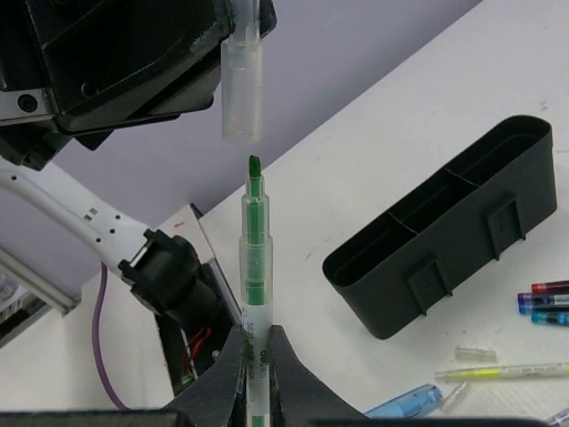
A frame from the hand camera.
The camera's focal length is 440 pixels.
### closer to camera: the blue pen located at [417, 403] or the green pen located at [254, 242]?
The green pen.

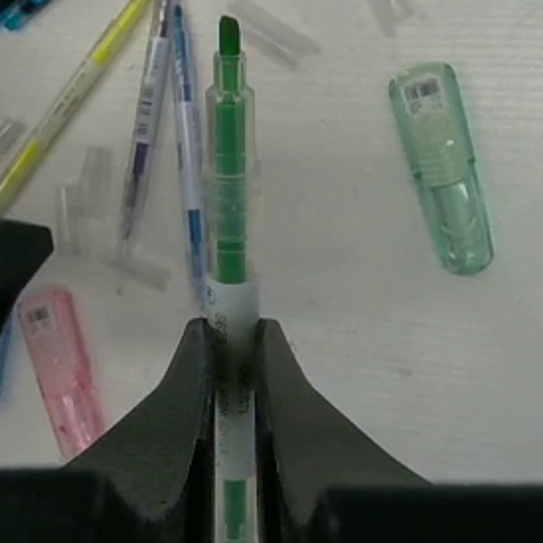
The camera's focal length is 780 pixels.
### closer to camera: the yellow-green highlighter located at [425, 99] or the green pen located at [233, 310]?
The green pen.

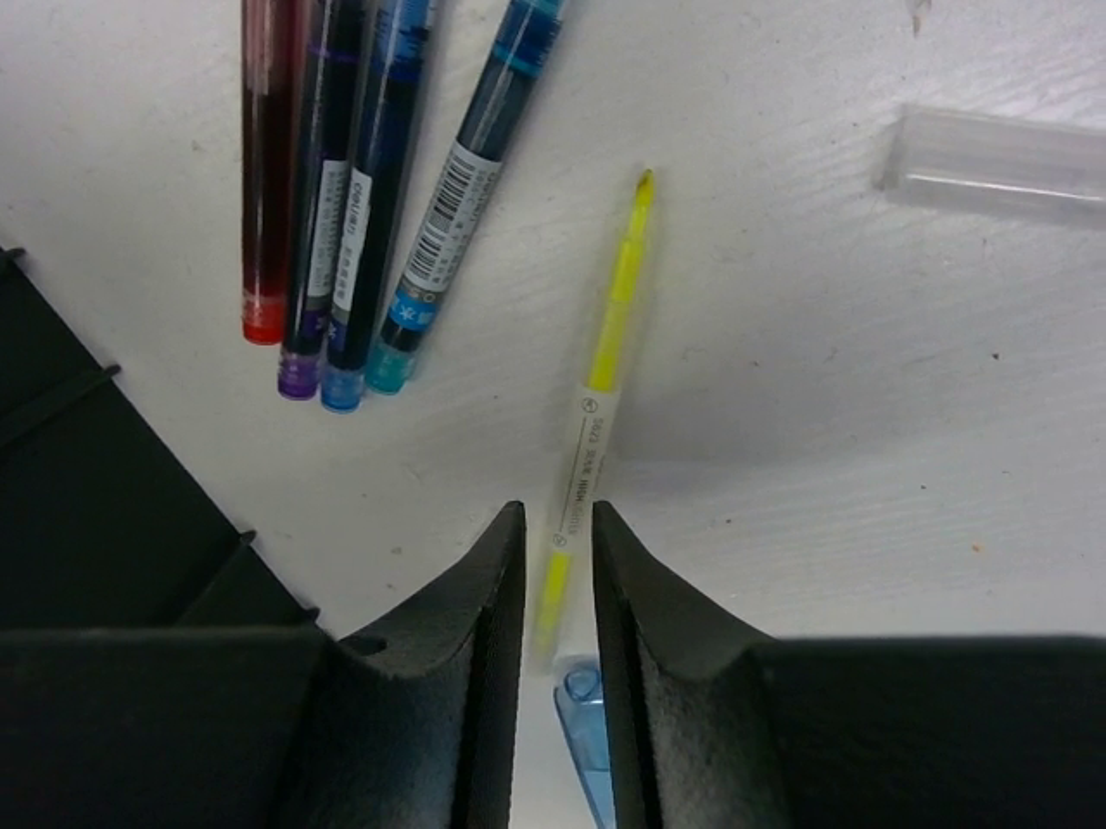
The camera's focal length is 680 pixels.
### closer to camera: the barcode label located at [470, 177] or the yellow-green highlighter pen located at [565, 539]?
The barcode label.

